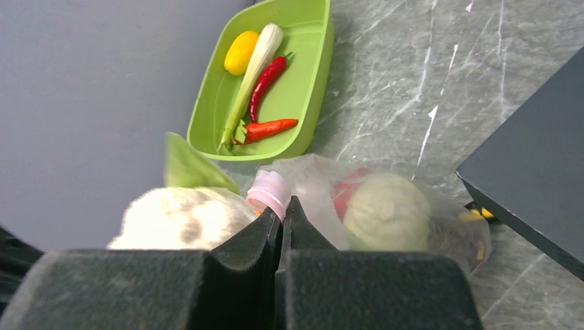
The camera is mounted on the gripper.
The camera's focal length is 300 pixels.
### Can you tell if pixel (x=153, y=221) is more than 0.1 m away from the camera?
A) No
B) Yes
B) Yes

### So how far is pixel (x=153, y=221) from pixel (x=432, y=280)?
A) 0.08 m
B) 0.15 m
B) 0.15 m

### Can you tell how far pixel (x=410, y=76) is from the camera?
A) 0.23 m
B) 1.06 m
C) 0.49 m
C) 0.49 m

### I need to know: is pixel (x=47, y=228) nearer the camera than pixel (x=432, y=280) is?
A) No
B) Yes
A) No

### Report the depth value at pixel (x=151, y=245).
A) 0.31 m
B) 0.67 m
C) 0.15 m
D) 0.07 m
C) 0.15 m

